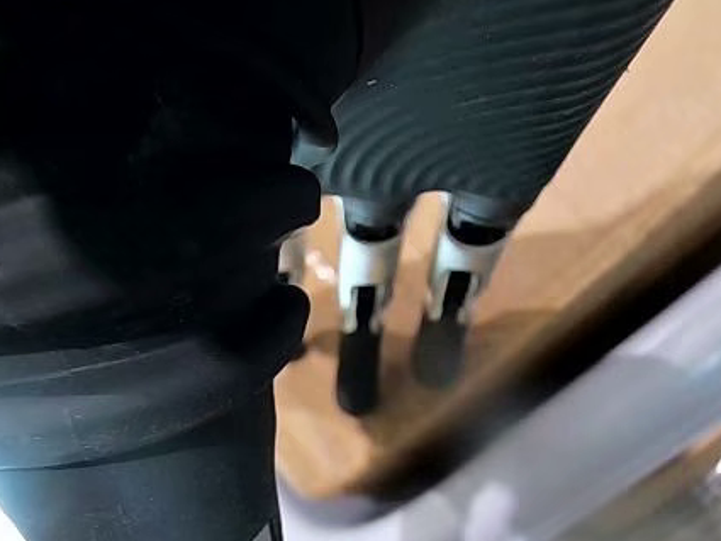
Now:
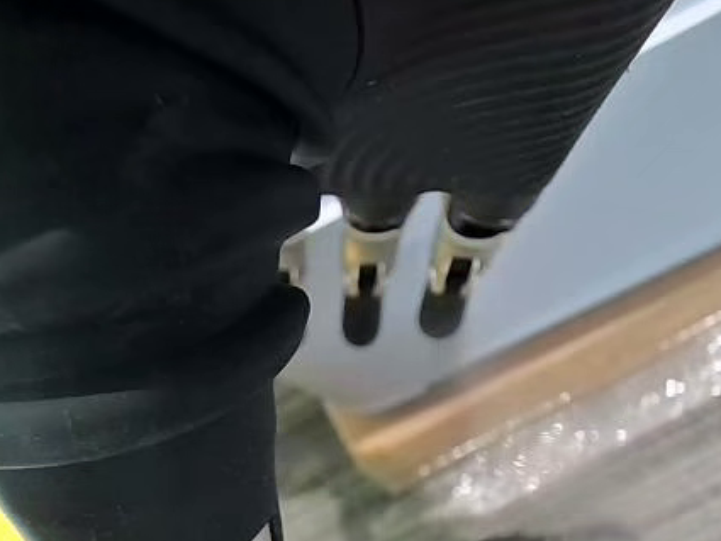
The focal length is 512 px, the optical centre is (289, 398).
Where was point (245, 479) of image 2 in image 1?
on the gripper
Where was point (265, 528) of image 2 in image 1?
on the gripper
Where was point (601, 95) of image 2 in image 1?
on the gripper
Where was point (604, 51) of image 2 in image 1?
on the gripper
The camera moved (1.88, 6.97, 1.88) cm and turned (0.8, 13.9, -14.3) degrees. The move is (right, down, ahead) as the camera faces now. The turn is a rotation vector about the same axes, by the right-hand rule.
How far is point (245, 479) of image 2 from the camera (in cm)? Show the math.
Match in image 1: it moves with the camera, so can't triangulate
Depth by eye ≈ 8.0 cm
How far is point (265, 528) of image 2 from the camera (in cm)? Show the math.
Match in image 1: it moves with the camera, so can't triangulate
Depth by eye ≈ 8.9 cm
